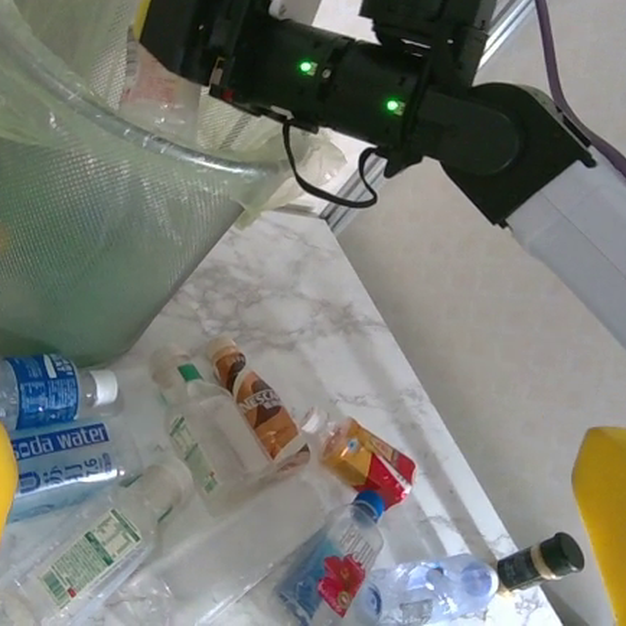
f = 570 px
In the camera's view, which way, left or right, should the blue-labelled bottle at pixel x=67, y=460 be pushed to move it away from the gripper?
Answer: Left
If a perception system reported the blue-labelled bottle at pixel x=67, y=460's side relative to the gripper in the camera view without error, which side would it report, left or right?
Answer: Left
